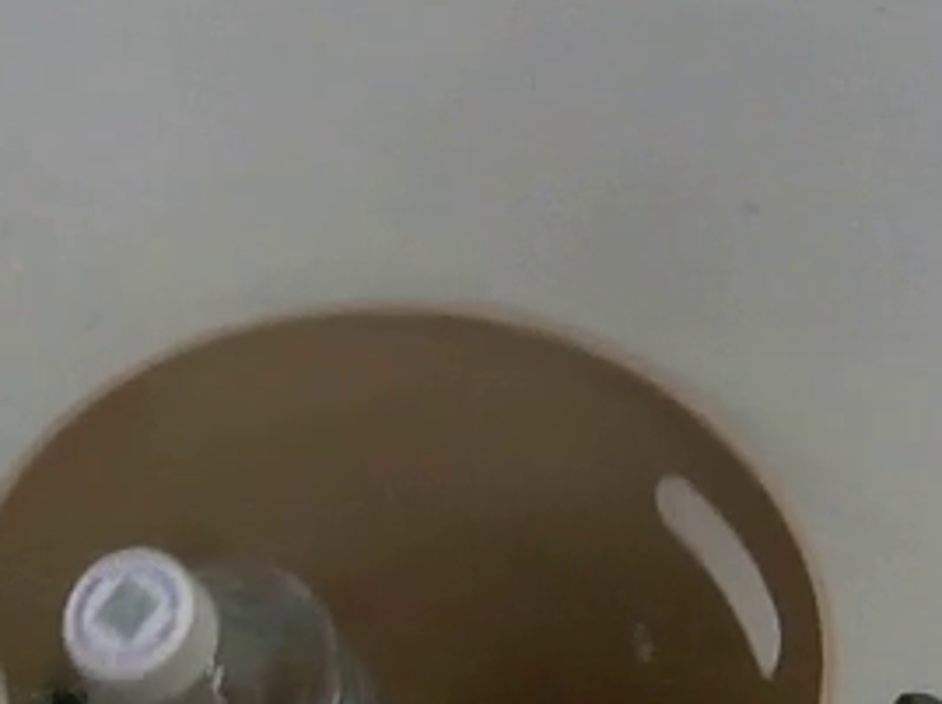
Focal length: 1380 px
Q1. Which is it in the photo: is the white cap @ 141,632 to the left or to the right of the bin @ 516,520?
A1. left

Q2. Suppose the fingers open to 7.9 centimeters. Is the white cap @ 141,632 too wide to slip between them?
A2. no

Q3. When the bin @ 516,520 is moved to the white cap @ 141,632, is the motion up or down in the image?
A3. down

